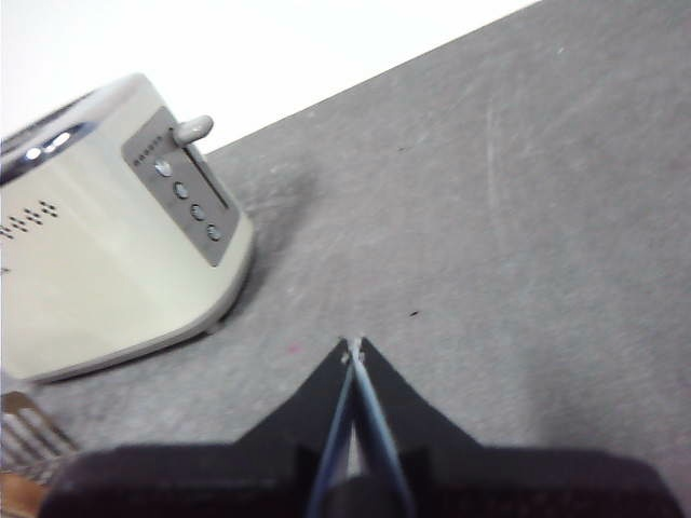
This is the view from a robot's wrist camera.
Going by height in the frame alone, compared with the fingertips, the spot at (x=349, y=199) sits higher.
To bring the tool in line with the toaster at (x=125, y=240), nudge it left.
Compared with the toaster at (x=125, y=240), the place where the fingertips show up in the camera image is lower.
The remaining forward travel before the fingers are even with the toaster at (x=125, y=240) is 21 centimetres.
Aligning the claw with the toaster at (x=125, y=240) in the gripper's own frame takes 16 centimetres left and 4 centimetres down.
